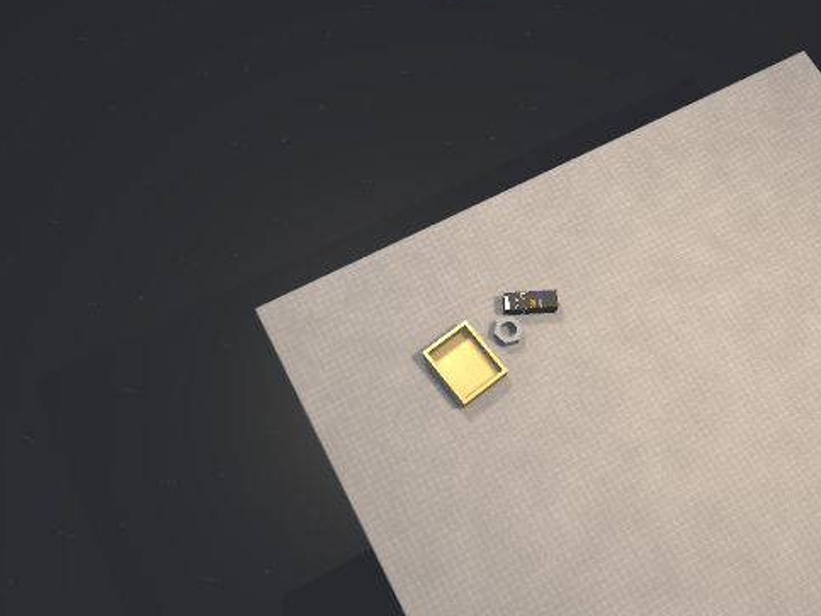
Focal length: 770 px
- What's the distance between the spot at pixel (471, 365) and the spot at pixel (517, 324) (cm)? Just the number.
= 9.1
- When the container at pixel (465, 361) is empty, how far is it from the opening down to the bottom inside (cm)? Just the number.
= 2.3
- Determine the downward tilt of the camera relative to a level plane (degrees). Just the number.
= 70
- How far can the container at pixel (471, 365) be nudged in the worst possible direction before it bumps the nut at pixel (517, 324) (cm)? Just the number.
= 2.3
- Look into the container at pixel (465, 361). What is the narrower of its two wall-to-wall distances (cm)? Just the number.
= 7.0
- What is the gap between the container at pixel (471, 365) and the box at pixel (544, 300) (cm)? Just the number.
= 5.6
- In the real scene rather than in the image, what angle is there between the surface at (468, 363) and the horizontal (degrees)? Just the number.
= 0
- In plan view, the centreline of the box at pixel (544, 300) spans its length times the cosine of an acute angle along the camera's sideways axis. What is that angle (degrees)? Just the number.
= 3
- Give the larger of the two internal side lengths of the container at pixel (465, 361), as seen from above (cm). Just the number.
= 8.8
